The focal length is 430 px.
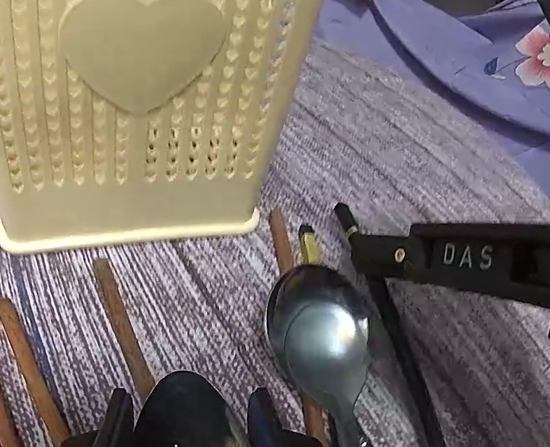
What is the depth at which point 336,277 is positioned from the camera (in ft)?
0.558

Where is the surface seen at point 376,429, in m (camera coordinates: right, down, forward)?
(0.044, 0.080, 0.155)

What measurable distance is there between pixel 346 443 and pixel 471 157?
0.333m

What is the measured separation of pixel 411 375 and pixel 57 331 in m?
0.153

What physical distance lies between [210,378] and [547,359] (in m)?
0.201

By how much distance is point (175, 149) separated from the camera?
0.573 feet

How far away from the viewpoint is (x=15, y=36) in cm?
11.4

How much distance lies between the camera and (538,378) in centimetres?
19.9

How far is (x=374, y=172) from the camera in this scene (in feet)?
1.003

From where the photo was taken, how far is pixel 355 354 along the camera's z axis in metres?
0.157

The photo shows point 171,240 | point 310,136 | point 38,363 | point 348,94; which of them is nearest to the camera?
point 38,363

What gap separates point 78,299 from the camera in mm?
165

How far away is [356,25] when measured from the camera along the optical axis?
72.2 centimetres

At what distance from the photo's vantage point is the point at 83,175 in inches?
6.57

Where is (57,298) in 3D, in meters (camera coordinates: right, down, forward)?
(-0.091, 0.030, 0.163)

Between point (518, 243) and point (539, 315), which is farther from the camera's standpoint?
point (539, 315)

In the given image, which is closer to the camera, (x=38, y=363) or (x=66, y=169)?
(x=38, y=363)

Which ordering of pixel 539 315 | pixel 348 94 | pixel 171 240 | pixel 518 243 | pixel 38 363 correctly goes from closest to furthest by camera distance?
pixel 518 243, pixel 38 363, pixel 171 240, pixel 539 315, pixel 348 94

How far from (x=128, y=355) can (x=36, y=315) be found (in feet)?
0.145

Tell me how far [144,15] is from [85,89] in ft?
0.116

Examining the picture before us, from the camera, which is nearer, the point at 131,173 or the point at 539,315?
the point at 131,173

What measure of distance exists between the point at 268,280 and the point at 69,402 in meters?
0.105

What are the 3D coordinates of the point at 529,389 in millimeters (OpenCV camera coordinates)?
(142, 80, 191)
